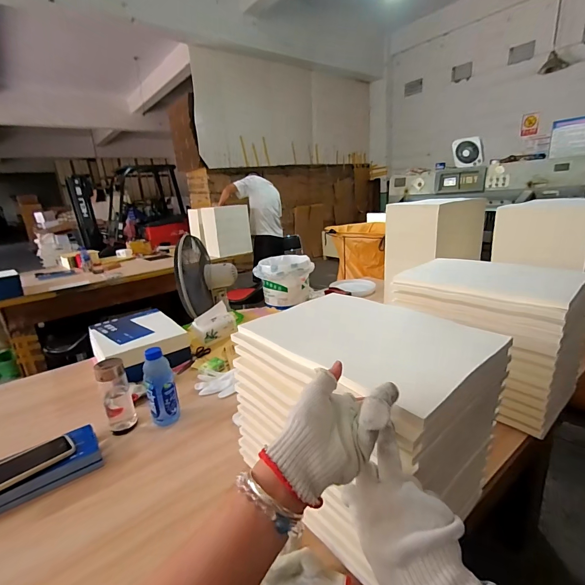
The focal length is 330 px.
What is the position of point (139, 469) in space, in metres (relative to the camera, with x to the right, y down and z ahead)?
(-0.324, 0.376, 0.700)

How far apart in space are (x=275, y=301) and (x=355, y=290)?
426 mm

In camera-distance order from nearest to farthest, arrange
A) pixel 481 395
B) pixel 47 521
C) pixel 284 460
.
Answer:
1. pixel 284 460
2. pixel 481 395
3. pixel 47 521

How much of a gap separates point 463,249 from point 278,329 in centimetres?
114.1

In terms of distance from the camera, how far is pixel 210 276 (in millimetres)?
1546

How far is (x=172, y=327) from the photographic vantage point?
1.167 metres

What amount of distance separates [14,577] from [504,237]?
1.442 metres

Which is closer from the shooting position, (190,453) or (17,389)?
(190,453)

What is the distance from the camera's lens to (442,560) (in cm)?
26.6

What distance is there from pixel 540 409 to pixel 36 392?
1.334 m

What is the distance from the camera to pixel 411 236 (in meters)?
1.389

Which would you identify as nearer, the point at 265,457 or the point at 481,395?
the point at 265,457

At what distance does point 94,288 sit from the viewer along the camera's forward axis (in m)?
2.210

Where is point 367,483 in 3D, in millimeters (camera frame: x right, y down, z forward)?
(72, 183, 317)

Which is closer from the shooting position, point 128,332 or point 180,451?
point 180,451

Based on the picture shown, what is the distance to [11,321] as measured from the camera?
208.4 cm

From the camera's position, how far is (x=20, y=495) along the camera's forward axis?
25.18 inches

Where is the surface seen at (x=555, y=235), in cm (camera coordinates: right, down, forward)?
(80.3, -17.2, 100.5)

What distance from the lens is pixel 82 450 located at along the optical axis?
28.40 inches

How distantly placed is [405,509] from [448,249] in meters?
1.239

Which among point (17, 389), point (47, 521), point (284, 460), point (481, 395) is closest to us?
point (284, 460)

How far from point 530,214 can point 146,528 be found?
129.1 cm

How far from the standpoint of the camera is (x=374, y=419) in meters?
0.288
